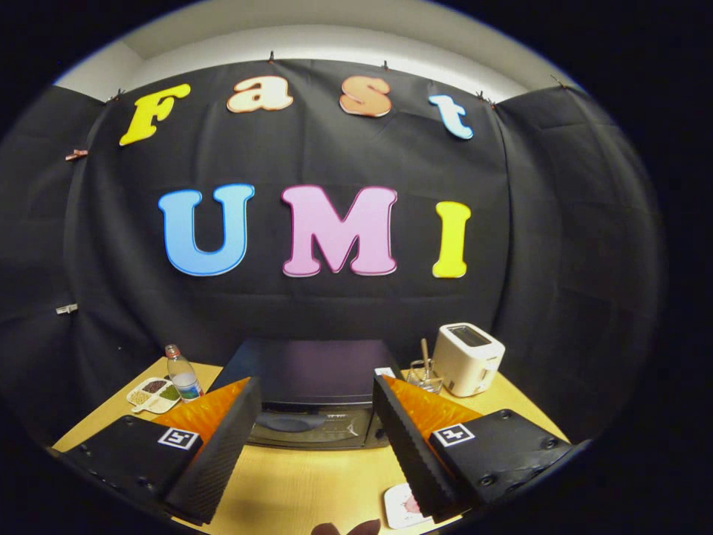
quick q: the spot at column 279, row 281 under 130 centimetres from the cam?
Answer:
yep
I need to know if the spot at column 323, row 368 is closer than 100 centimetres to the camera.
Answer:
yep
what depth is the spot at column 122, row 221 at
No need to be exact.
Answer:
50 centimetres
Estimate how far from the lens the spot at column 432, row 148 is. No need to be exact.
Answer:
69 centimetres
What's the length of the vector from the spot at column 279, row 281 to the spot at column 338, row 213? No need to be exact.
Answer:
29 centimetres
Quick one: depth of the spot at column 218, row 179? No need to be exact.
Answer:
58 centimetres
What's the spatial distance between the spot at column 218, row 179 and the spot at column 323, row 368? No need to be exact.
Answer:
66 centimetres
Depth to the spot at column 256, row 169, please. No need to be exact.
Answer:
60 centimetres
